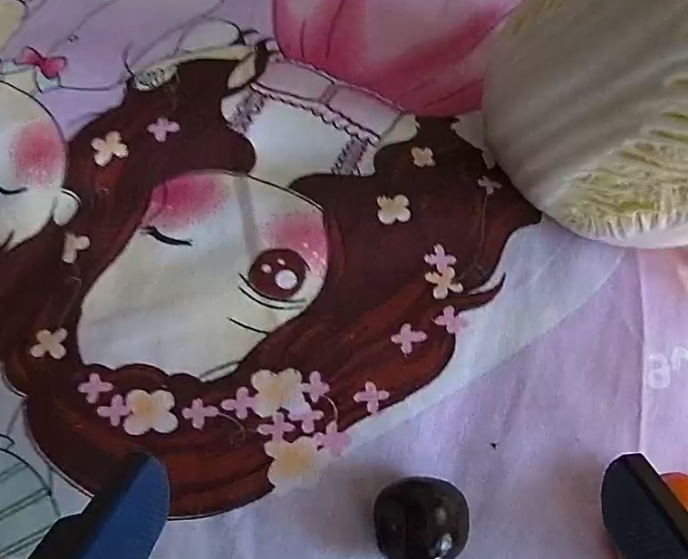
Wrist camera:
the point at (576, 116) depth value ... 6.1 in
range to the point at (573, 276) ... 8.1 in
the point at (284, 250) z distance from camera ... 7.6 in
